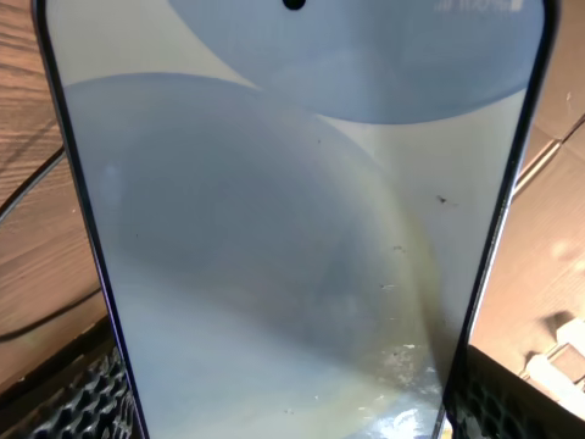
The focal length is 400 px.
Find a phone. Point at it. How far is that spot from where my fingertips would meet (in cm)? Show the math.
Where the fingertips would meet: at (293, 360), depth: about 9.5 cm
Phone: at (294, 129), depth: about 6.7 cm
Forward = object depth - fingertip depth = 6.7 - 9.5 = -2.8 cm
Right of the fingertips: about 0.0 cm
Down from the fingertips: about -4.9 cm
Distance = sqrt(forward^2 + right^2 + down^2) = sqrt((-2.8)^2 + 0.0^2 + (-4.9)^2) = 5.6 cm
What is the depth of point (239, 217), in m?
0.074
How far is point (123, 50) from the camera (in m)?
0.061
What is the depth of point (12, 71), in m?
0.165
